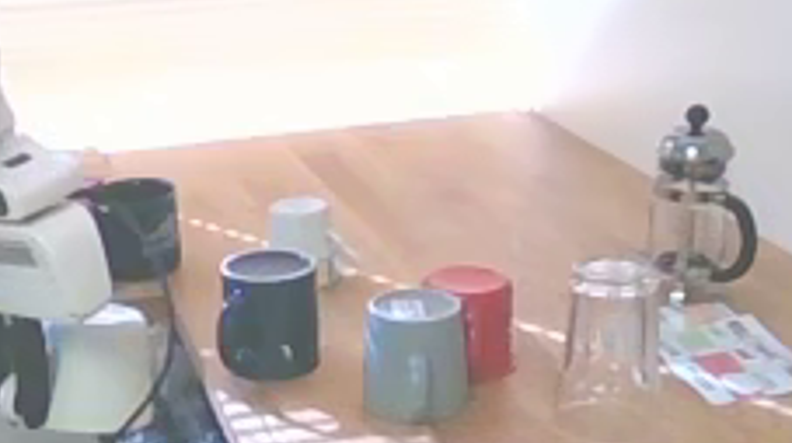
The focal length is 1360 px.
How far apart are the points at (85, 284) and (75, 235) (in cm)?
3.3
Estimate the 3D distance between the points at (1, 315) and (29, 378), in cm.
5.1
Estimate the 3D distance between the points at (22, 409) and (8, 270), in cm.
13.0
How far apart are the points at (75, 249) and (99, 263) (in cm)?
2.3
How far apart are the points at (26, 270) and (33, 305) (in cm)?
2.6
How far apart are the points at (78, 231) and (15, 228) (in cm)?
4.1
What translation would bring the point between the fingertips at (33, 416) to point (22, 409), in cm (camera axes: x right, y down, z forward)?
-0.7, -0.5, -0.6
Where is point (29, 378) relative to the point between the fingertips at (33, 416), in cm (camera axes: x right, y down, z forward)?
0.2, -2.9, -3.2
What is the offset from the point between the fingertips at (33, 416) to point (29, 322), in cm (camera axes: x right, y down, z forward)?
0.5, -6.9, -5.1
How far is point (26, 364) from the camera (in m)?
0.972
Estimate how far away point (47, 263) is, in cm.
88.3
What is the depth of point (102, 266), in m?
0.905
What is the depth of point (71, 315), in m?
0.899
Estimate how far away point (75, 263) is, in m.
0.886
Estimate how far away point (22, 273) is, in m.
0.912
